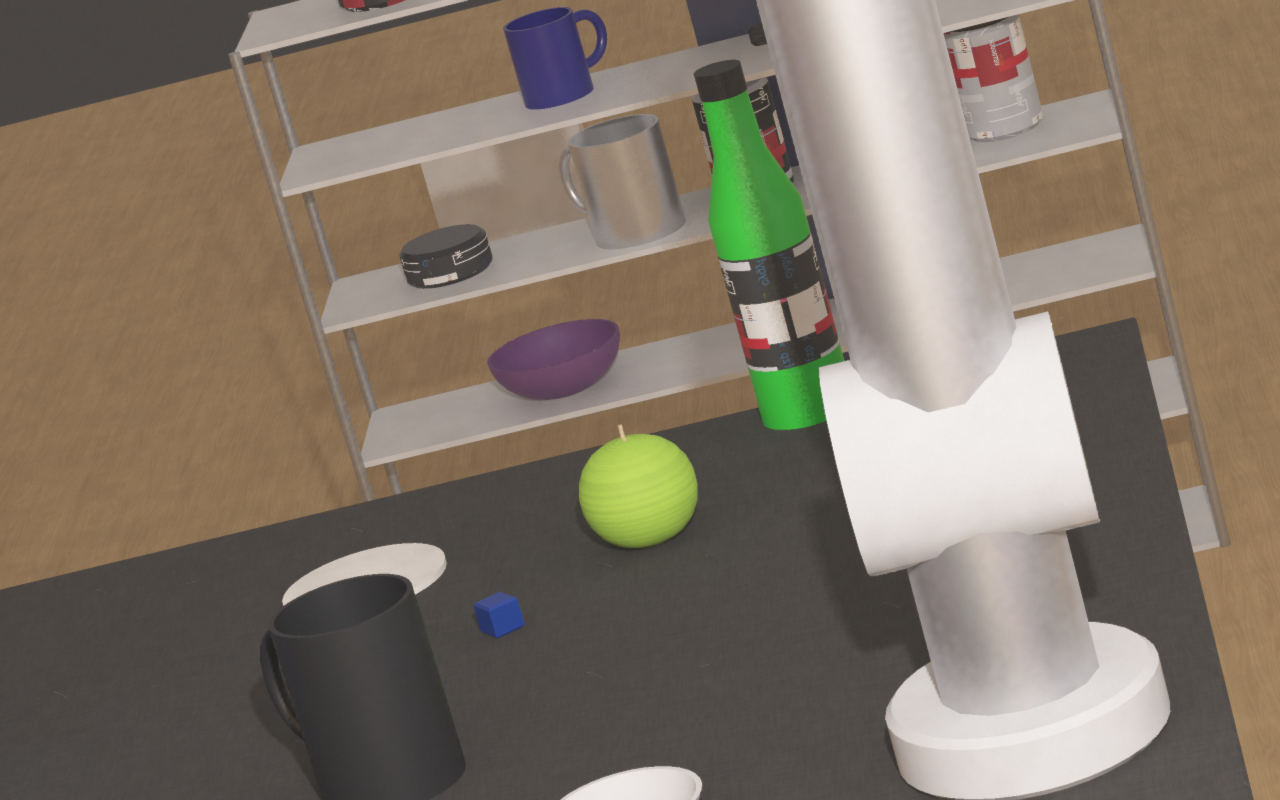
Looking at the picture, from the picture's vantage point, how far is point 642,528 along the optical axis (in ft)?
8.584

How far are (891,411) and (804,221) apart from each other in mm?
630

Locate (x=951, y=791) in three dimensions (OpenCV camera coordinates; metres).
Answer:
(0.154, 0.193, 2.181)

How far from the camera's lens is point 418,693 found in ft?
7.733

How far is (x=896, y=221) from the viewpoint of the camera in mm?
2103

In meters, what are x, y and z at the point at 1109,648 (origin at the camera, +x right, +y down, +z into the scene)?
(0.236, 0.125, 2.226)

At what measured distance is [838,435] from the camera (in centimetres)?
213.8

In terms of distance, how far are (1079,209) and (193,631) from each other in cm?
274.3

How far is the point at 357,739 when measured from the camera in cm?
235.0

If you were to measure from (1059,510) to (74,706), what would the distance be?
29.57 inches

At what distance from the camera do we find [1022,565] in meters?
2.160

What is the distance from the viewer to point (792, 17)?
2.081 meters

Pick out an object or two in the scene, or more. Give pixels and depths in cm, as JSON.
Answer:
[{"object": "block", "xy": [499, 614], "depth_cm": 256.5}]

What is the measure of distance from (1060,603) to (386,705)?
386 mm

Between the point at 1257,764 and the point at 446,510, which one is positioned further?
the point at 1257,764

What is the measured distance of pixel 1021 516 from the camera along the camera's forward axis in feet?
7.033

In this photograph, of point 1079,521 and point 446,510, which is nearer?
point 1079,521

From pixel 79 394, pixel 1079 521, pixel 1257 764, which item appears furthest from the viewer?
pixel 79 394
